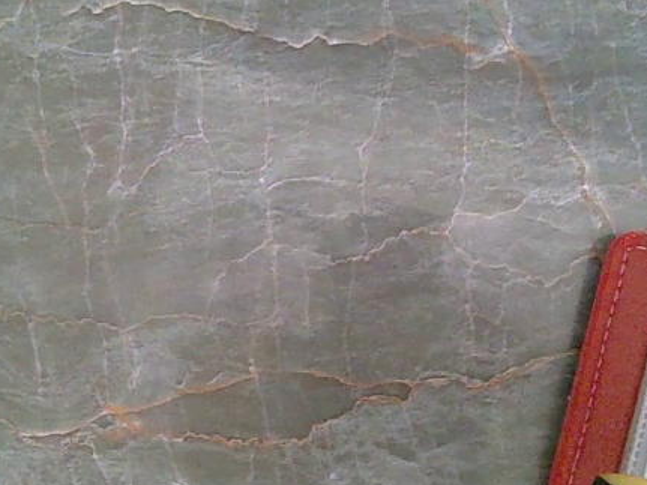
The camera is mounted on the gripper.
depth from camera for the grey marble-pattern table seen at (218,227)
Answer in a sentence. I'd say 14.0 cm.
How far off is the spot at (536,108) from whoever took this picture? Answer in a sentence. The spot at (536,108) sits about 13.5 cm away.
How far do you reckon the grey marble-pattern table seen at (218,227) is from the spot at (233,251)? Tell me briefly. Around 0.7 cm.
Under 8 cm from the camera, the spot at (227,320)? nope
Judging from the image, how far is the spot at (96,272) from the spot at (536,108)? Tell me briefly. Around 11.0 cm, point to point.
The spot at (299,388) is how far from the spot at (346,442)? Tell me briefly. Best guess: 1.7 cm.
Please report the distance between the lens and the spot at (233,251). Tell me briefly. 14.0 cm from the camera.
Estimate how far the spot at (272,174) lies from the spot at (227,320) in the physical scene. Answer in a sentence. The distance is about 3.6 cm.
